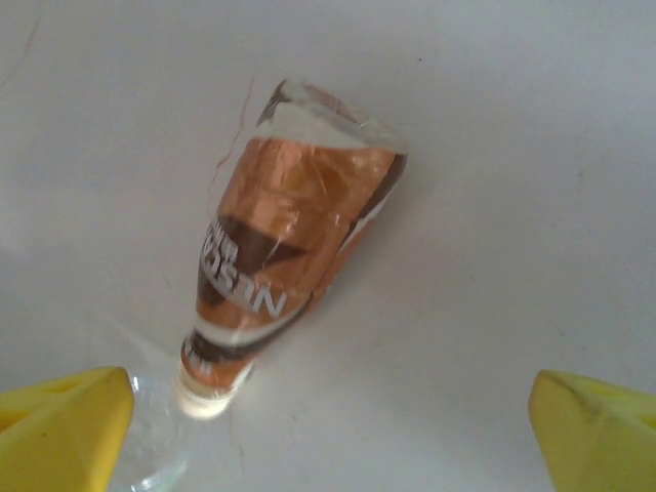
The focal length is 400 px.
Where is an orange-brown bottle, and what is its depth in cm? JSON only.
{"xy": [320, 166], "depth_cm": 12.6}
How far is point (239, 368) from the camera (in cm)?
18.2
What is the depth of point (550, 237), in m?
0.157
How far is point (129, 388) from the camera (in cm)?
9.4
